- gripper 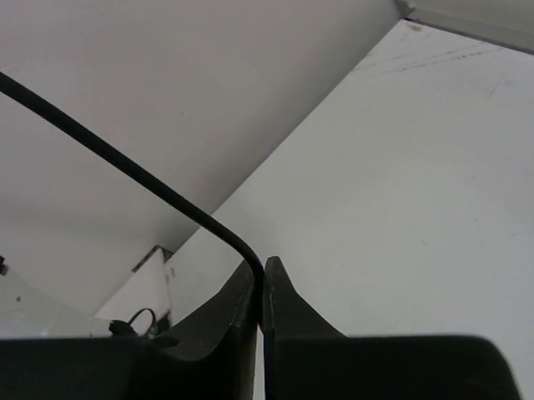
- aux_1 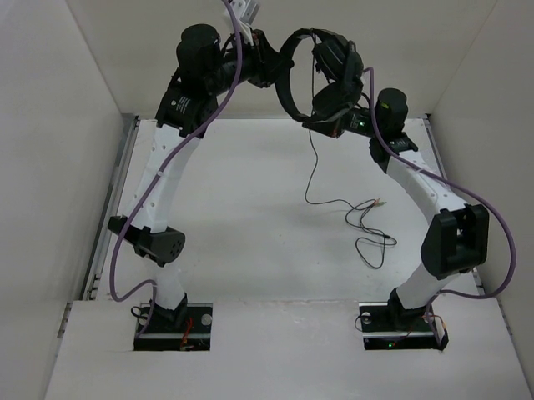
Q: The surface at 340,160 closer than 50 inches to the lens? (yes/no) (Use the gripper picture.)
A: yes
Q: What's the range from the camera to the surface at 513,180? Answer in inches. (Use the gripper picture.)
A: 17.3
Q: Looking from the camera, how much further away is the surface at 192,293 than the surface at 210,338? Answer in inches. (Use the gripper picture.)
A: 26.2
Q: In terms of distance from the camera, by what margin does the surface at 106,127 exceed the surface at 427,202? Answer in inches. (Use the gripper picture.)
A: 9.8
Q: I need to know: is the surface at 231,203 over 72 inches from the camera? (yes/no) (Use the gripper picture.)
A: no
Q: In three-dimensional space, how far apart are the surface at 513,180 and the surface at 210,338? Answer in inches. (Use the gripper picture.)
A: 18.5
